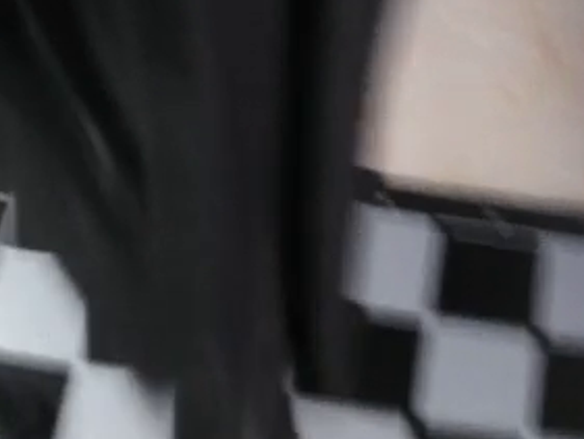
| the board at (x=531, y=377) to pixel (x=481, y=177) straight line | 0.076 meters |
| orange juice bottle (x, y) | can't see any orange juice bottle |
